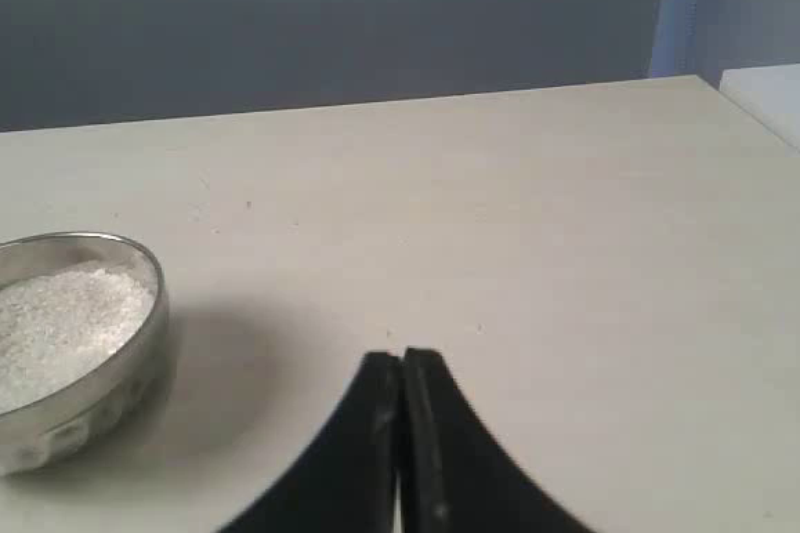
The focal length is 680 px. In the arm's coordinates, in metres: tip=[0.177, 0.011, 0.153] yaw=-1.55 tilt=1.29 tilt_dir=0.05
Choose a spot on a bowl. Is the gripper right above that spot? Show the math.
Bowl: at (98, 391)
Spot straight below the gripper: below the picture
Error right in the picture ≈ -0.140 m
Error up in the picture ≈ 0.115 m
Picture right, in the arm's axes = (cos(yaw), sin(yaw)) = (cos(-1.55), sin(-1.55)) = (0.021, -1.000)
Picture up, in the arm's axes = (-sin(yaw), cos(yaw)) = (1.000, 0.021)
Move = error right × picture right + error up × picture up = -0.140 × (0.021, -1.000) + 0.115 × (1.000, 0.021) = (0.112, 0.142) m
Goal = tip + move = (0.177, 0.011) + (0.112, 0.142) = (0.289, 0.153) m
Length of the move = √(0.112² + 0.142²) = 0.181 m
Lined up (within 0.02 m)? 0.181 ≥ 0.02, so no
